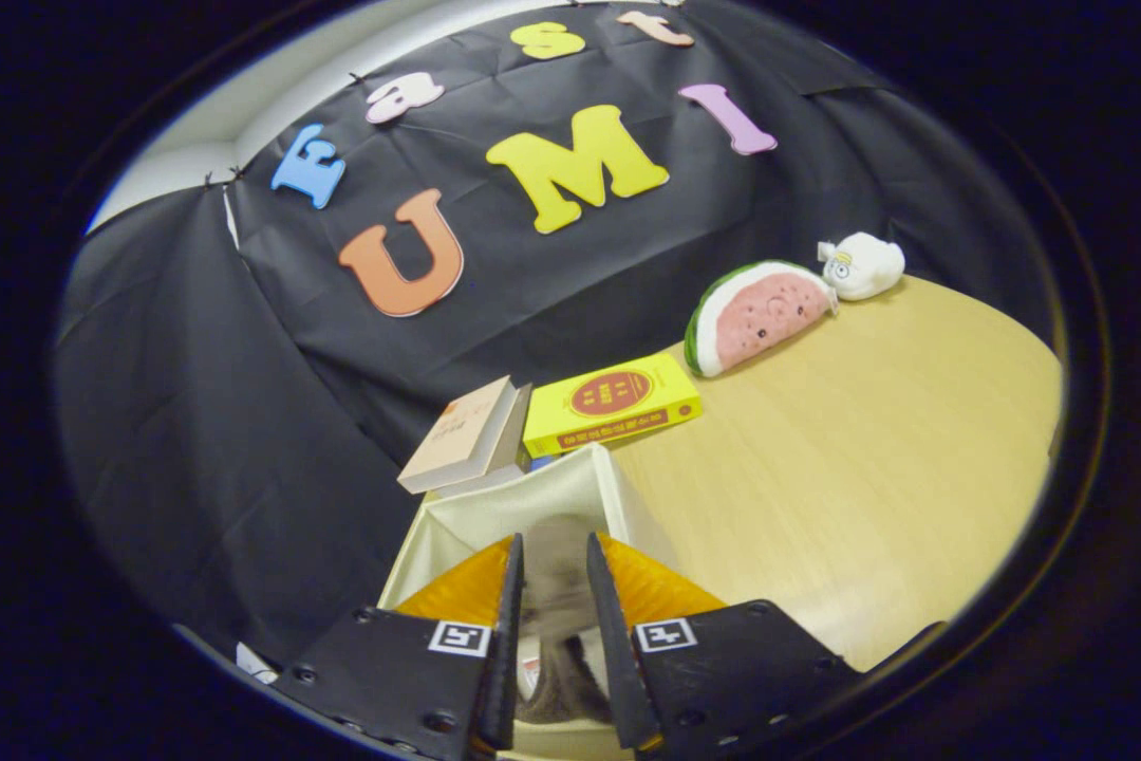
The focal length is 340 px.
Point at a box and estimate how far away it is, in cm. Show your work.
Pixel: (634, 397)
Edge pixels: (525, 425), (691, 382)
Size in pixels = sqrt((691 - 525)^2 + (425 - 382)^2) = 171 px
Actual size ≈ 26.8 cm
Distance from the camera = focal length * actual size / size in pixels = 340 * 26.8 / 171 = 53.3 cm
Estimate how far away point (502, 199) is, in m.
0.68
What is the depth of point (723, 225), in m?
0.69
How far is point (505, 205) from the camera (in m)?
0.69
